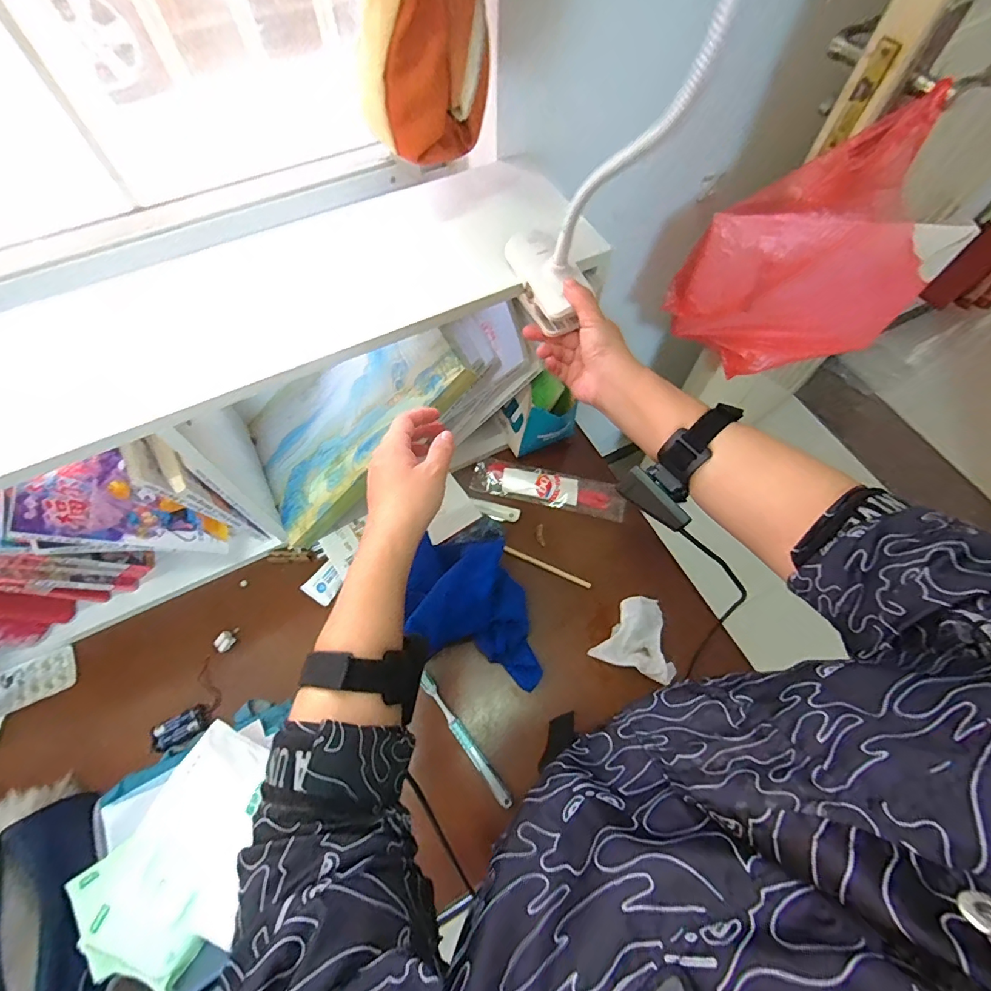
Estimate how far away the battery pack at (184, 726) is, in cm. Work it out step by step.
Edges: (151, 746), (211, 714)
True span across the view ≈ 8.4 cm
Apparent span = sqrt((211 - 151)^2 + (746 - 714)^2) = 68 px
Focal length ≈ 480 px
Distance from the camera = focal length * true span / apparent span = 480 * 8.4 / 68 = 59.3 cm
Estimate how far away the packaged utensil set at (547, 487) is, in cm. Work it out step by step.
Edges: (473, 473), (625, 506)
True span across the view ≈ 24.2 cm
Apparent span = sqrt((625 - 473)^2 + (506 - 473)^2) = 156 px
Distance from the camera = focal length * true span / apparent span = 480 * 24.2 / 156 = 74.5 cm
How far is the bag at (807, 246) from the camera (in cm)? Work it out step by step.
Edges: (672, 332), (951, 82)
True span across the view ≈ 54.4 cm
Apparent span = sqrt((951 - 672)^2 + (332 - 82)^2) = 375 px
Distance from the camera = focal length * true span / apparent span = 480 * 54.4 / 375 = 69.6 cm
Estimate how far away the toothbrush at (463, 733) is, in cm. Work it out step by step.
Edges: (422, 675), (511, 807)
True span across the view ≈ 19.7 cm
Apparent span = sqrt((511 - 422)^2 + (807 - 675)^2) = 159 px
Distance from the camera = focal length * true span / apparent span = 480 * 19.7 / 159 = 59.5 cm
